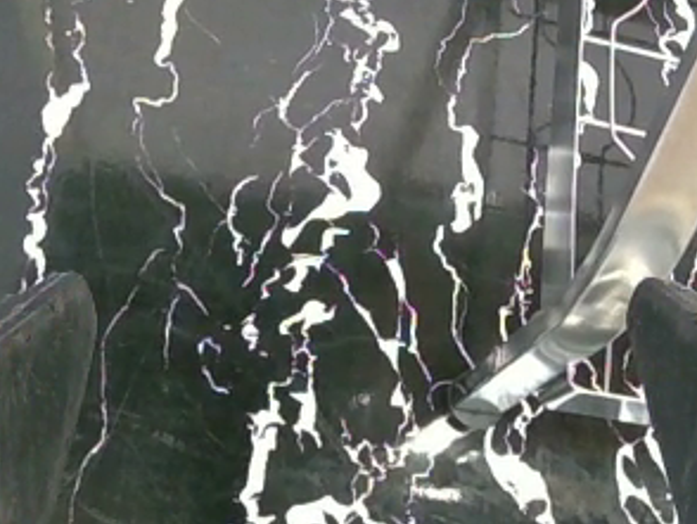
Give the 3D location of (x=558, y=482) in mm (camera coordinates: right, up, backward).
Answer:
(83, -86, -370)

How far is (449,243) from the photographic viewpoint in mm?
398

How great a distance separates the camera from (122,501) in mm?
344

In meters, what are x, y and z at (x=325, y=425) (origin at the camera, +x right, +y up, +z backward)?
(-0.008, -0.062, -0.364)

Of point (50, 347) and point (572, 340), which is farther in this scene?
point (572, 340)

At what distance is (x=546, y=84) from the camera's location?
43.4 cm

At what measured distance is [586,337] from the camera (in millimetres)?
259

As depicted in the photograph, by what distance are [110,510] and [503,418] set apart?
154 millimetres

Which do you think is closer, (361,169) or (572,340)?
(572,340)

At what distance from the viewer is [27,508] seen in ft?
0.406

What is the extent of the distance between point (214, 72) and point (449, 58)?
0.361 ft

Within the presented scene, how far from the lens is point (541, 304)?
386 millimetres

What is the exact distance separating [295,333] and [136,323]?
0.204ft

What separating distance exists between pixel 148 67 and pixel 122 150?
0.042 metres

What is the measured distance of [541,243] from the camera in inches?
15.94

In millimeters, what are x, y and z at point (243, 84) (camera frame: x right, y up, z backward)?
(-47, 80, -409)

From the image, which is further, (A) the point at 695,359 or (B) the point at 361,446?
(B) the point at 361,446

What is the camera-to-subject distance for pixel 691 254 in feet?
1.358

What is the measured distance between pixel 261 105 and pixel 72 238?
99 mm

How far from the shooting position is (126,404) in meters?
0.355

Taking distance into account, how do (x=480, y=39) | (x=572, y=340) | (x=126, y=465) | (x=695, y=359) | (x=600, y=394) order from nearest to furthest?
(x=695, y=359), (x=572, y=340), (x=126, y=465), (x=600, y=394), (x=480, y=39)

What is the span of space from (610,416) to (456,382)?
6.4cm

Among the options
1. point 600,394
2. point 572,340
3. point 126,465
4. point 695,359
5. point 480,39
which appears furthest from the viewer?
point 480,39
